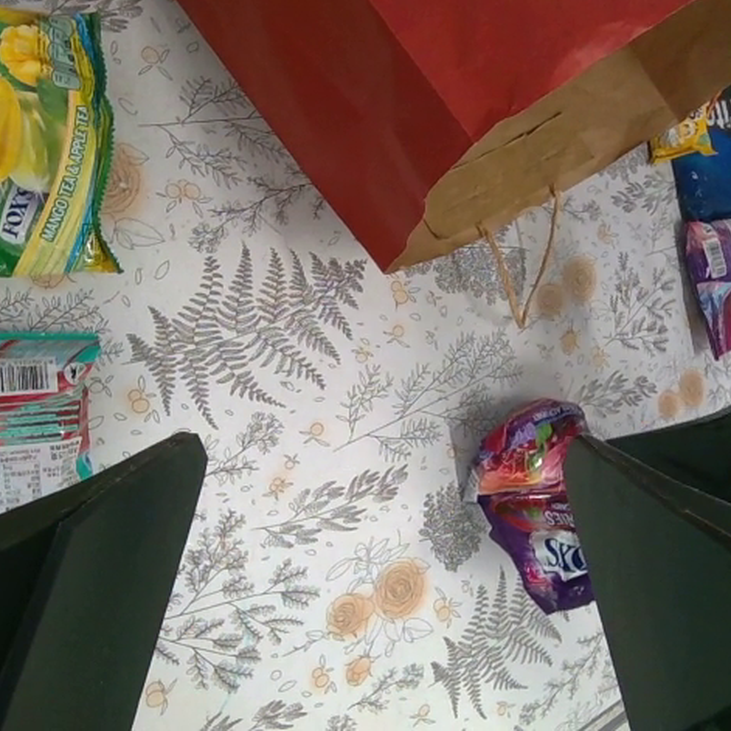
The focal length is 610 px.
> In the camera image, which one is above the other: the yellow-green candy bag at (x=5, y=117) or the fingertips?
The yellow-green candy bag at (x=5, y=117) appears above the fingertips in the camera image.
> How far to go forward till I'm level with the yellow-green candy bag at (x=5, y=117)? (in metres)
That'd be 0.181 m.
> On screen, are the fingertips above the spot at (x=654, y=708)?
Yes.
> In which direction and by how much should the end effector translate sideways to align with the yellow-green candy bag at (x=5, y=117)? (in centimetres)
17.4 cm to the left.
